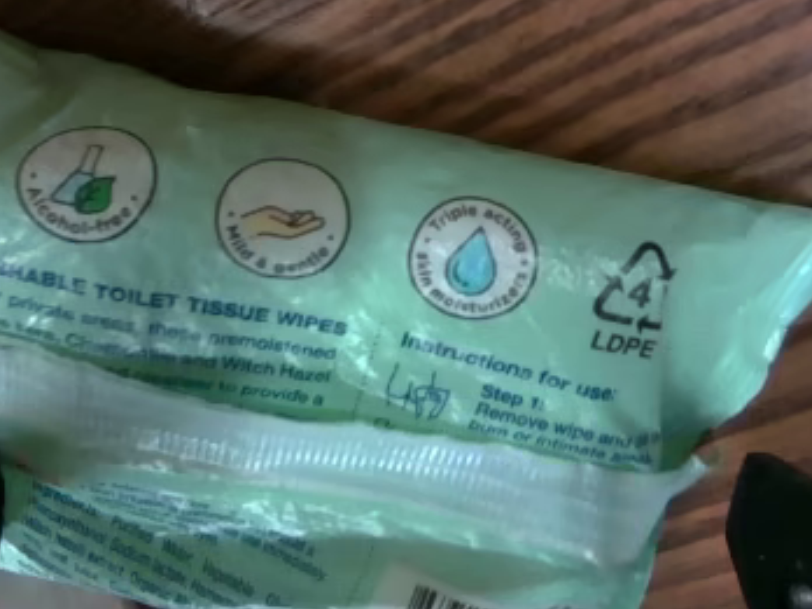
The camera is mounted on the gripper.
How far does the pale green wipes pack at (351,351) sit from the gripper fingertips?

Close to 0.026m.

